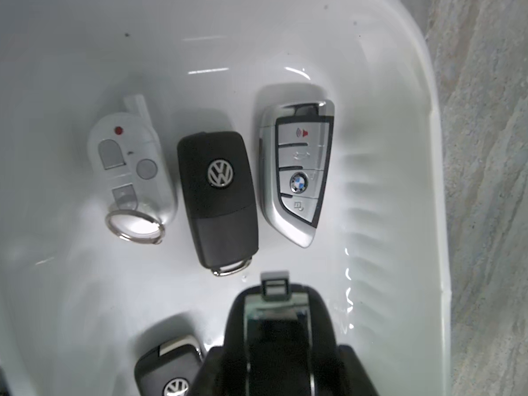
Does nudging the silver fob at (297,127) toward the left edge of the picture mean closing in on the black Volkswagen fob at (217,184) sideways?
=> yes
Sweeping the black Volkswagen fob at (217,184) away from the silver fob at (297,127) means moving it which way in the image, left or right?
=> left
